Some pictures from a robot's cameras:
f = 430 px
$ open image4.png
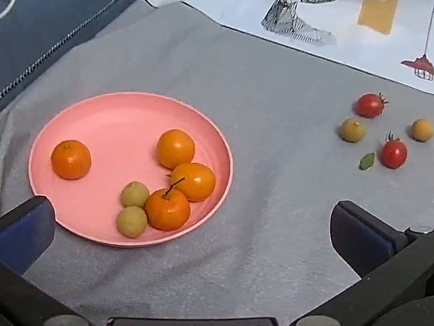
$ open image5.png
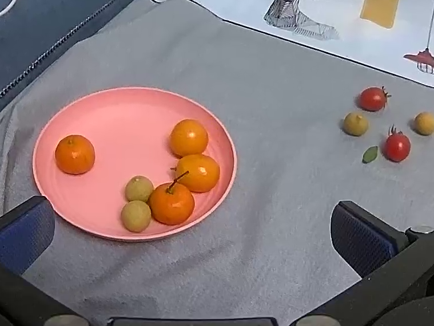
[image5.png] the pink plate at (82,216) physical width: 7.8 inches.
